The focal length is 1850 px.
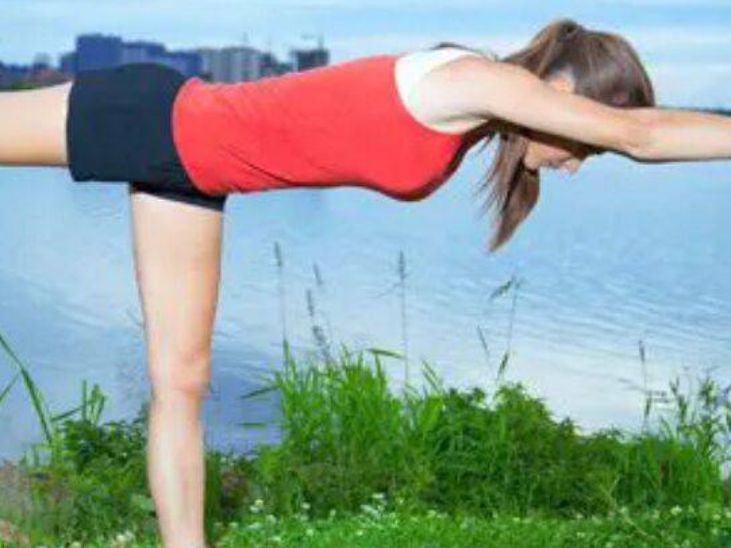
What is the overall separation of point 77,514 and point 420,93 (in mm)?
2585

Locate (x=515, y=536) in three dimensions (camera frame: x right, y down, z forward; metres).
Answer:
(0.47, 0.82, 5.76)

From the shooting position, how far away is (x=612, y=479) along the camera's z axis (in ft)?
23.2

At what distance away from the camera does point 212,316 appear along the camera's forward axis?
4.59m

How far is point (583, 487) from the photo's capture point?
710 cm

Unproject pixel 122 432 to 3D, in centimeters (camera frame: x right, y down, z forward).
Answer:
(-91, 59, 688)

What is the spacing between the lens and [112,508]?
6093 millimetres

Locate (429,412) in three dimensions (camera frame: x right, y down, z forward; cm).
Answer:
(24, 52, 697)

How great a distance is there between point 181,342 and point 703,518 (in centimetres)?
213

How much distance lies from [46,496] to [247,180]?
232 cm

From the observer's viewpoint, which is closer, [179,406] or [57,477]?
[179,406]

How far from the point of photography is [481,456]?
6.96 metres

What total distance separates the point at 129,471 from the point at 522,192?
263 cm

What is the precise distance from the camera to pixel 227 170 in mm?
4254

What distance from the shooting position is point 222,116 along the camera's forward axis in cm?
422

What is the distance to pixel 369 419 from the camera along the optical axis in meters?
6.93

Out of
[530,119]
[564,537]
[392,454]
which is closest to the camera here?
[530,119]

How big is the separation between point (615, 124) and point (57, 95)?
4.36 feet

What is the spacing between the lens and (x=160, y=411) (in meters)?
4.57

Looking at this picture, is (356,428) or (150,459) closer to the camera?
(150,459)

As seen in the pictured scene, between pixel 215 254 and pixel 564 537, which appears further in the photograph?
pixel 564 537

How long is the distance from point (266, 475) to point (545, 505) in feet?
3.63

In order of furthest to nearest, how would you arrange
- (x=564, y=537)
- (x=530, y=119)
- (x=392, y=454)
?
(x=392, y=454)
(x=564, y=537)
(x=530, y=119)
